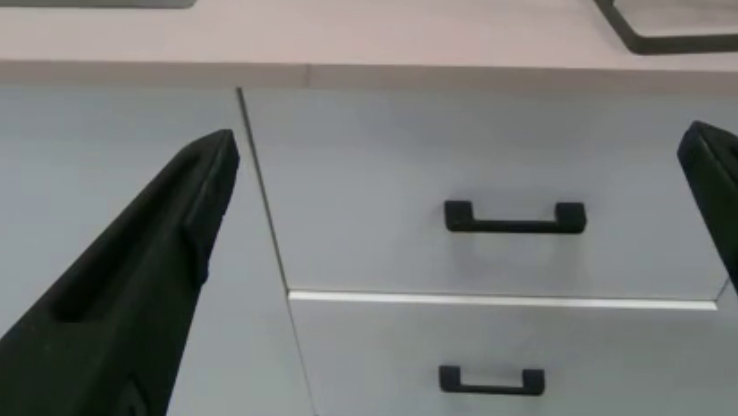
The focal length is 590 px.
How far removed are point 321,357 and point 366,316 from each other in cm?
8.4

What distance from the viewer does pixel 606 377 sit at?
1.841ft

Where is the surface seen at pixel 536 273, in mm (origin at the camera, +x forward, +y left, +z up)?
(466, -135, -53)

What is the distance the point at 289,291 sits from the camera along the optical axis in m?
0.513

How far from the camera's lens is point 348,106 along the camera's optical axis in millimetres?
367

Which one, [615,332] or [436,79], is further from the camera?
[615,332]

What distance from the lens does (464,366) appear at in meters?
0.566

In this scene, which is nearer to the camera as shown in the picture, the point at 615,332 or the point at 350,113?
the point at 350,113

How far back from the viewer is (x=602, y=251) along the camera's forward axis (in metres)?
0.441

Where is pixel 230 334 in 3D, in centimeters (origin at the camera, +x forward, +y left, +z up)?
(55.7, 12.7, -11.6)

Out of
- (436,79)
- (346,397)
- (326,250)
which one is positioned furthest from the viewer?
(346,397)

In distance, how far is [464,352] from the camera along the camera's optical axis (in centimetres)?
54.7

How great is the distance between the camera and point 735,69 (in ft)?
1.047

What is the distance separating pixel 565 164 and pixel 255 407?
1.461ft

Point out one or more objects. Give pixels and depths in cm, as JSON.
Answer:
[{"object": "rack", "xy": [708, 43], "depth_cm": 32.6}]

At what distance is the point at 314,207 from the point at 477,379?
269 mm

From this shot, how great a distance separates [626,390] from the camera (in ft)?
1.885

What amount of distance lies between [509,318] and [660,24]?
0.270 m
